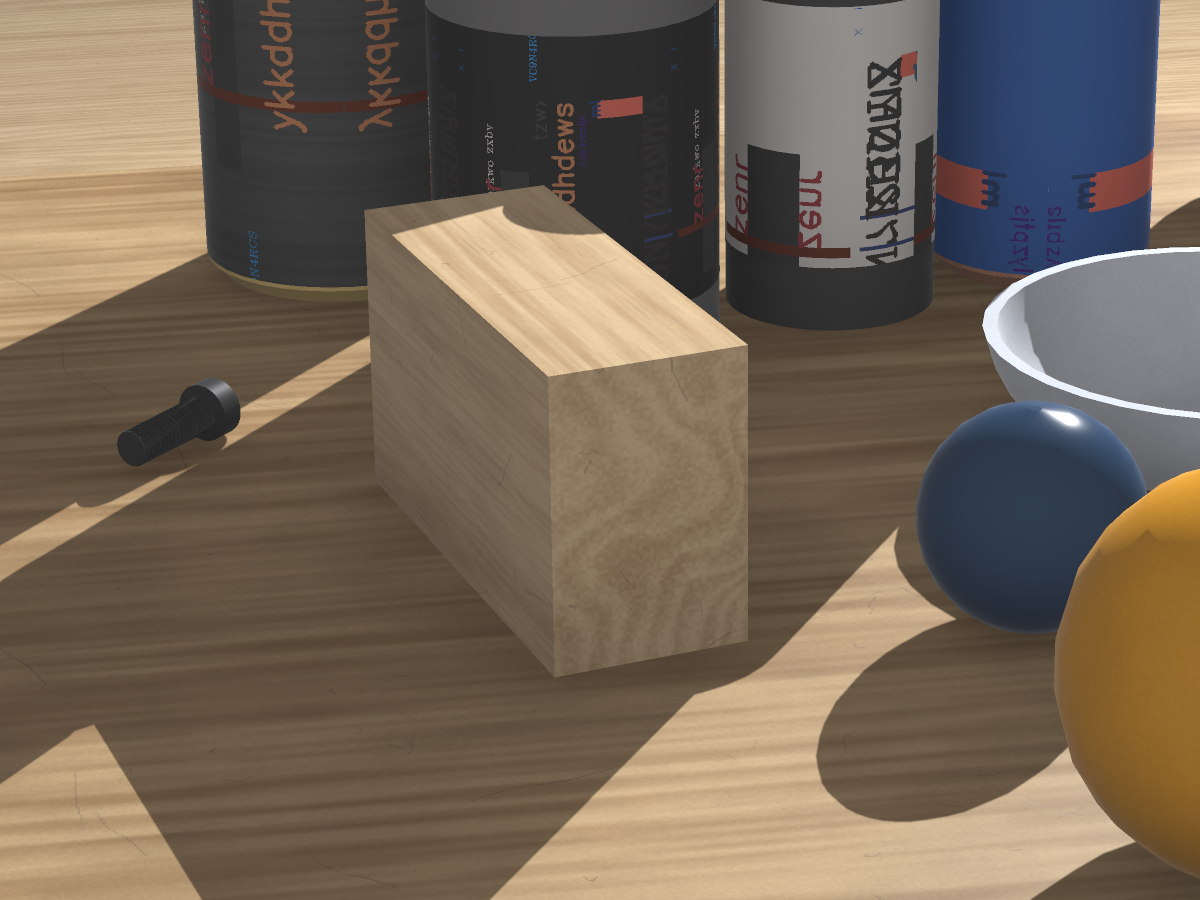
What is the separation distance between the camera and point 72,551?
0.70 meters

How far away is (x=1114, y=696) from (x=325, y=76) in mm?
321

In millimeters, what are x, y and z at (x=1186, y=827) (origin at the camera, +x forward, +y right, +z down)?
(549, 90, 58)

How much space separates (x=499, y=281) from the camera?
67.3 centimetres

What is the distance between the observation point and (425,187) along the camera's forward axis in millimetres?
829

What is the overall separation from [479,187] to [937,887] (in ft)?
0.82

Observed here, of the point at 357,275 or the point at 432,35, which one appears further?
the point at 357,275

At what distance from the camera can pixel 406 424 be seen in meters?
0.71

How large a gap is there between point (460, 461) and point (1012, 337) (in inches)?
5.14

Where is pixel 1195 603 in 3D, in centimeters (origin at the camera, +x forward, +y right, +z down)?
(54.2, 9.0, 2.3)

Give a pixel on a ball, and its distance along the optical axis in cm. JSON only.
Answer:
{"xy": [1021, 509], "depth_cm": 63.8}

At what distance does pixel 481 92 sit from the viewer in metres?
0.77

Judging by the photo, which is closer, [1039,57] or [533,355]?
[533,355]

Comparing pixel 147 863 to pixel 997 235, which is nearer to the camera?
pixel 147 863

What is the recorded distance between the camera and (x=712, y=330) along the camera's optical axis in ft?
2.12

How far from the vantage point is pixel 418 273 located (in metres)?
0.69

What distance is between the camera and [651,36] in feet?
2.49

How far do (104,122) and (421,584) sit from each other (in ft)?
10.55
